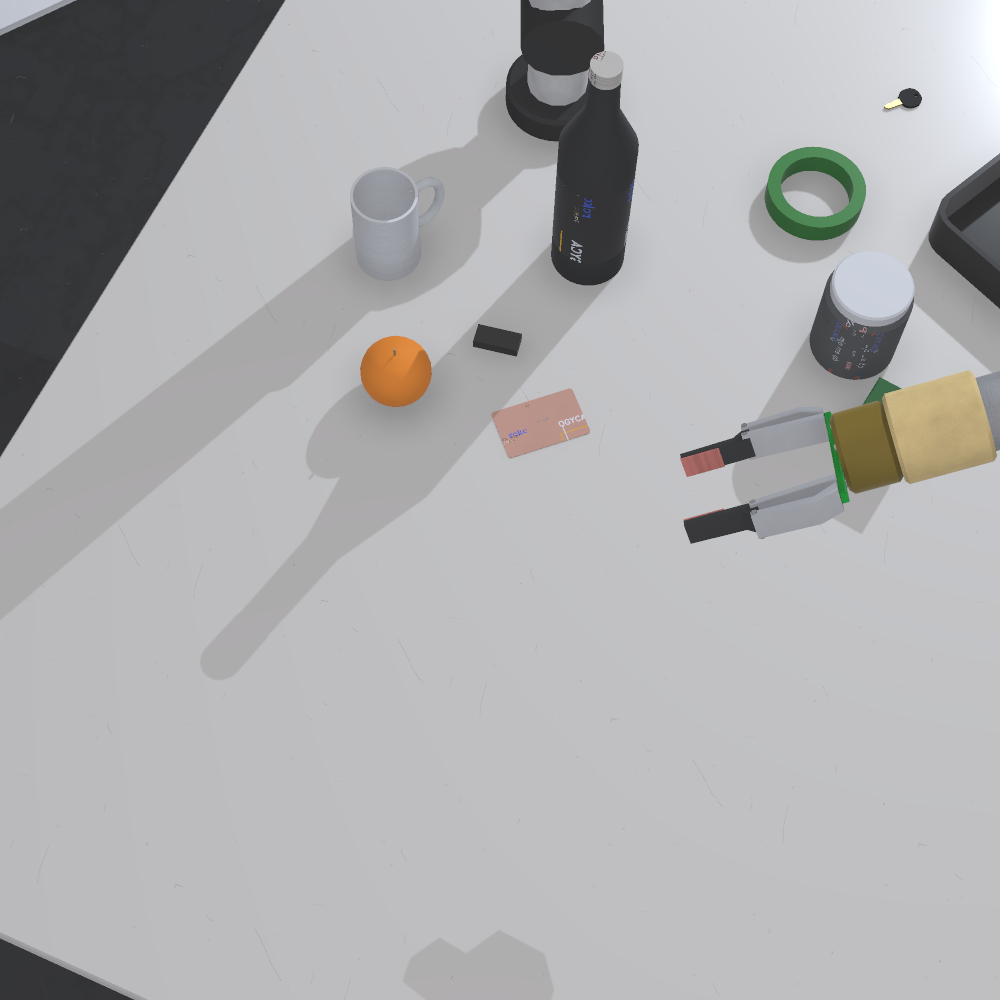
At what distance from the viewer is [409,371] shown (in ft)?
5.668

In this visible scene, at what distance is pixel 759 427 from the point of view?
1502mm

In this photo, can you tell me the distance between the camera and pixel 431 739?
1627mm

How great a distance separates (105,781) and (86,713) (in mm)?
68

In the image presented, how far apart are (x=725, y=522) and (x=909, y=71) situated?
79.3 cm

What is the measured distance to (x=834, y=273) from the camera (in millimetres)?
1719

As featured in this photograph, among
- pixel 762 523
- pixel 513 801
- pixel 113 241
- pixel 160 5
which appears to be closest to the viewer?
pixel 762 523

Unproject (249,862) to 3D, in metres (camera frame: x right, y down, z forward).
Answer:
(-0.220, 0.319, 1.576)

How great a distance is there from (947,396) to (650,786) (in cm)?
45.7

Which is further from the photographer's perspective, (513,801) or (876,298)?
(876,298)

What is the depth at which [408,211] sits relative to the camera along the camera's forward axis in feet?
5.763

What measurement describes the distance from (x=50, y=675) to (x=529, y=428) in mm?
514

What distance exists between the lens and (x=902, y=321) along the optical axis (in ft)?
5.633

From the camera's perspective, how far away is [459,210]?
6.176 feet

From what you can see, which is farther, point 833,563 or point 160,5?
point 160,5

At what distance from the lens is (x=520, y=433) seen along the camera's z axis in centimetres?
176.6

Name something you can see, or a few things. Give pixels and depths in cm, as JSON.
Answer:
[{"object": "card", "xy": [540, 423], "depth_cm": 177.1}]

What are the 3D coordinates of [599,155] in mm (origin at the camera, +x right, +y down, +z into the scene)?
(92, -320, 1661)
